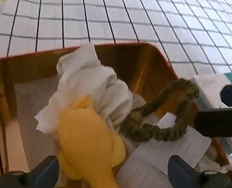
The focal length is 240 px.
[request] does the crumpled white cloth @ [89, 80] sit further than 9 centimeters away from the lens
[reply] Yes
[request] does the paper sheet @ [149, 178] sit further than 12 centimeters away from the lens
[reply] Yes
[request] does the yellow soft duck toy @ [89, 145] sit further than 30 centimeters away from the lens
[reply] No
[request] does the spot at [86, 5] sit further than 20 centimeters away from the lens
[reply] Yes
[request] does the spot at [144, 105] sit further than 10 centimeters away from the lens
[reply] Yes
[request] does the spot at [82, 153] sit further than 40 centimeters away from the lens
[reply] No
